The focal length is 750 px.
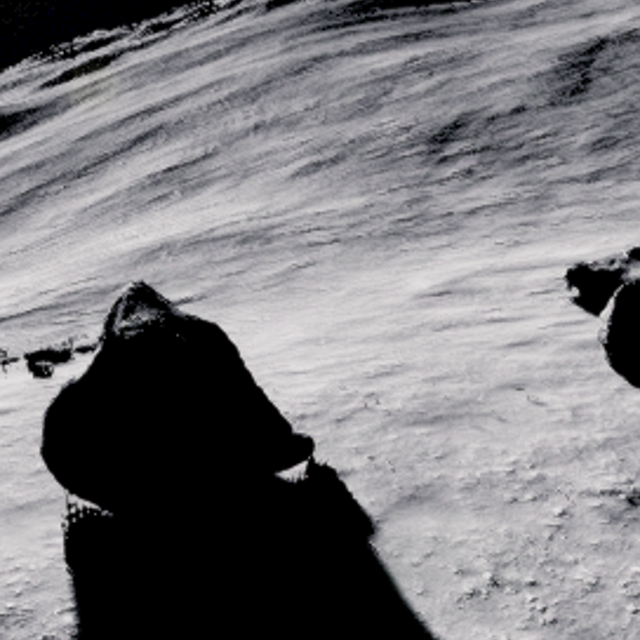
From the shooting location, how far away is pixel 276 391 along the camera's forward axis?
1349 cm

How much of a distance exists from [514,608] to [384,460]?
309 cm

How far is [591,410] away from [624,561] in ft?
12.7

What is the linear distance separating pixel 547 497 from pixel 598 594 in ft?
5.16

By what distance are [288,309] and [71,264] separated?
58.5 ft

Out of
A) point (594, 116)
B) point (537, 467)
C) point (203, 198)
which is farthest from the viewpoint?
point (203, 198)

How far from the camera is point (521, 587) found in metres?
7.55

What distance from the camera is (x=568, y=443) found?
10.3 metres

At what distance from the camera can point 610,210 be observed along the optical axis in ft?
92.3

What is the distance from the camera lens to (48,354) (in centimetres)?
1847

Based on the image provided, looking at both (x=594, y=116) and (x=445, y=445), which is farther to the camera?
(x=594, y=116)

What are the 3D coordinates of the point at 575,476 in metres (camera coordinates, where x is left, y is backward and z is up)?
(-2.67, -9.39, -1.60)

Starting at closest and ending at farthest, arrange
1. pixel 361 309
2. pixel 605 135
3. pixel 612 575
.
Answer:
pixel 612 575 → pixel 361 309 → pixel 605 135

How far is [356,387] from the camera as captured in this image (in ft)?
44.0

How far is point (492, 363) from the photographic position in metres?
14.1

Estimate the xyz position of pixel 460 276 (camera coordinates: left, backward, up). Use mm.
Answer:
(-3651, -22008, 1386)

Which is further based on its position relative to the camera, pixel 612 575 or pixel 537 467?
pixel 537 467

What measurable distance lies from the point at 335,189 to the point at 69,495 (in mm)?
30015

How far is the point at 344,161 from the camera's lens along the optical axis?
4409cm

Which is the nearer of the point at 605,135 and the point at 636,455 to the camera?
the point at 636,455

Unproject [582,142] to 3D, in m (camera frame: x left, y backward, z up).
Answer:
(-12.06, -37.92, 8.75)

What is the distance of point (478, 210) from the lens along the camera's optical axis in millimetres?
30382

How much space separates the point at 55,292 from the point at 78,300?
2.47m
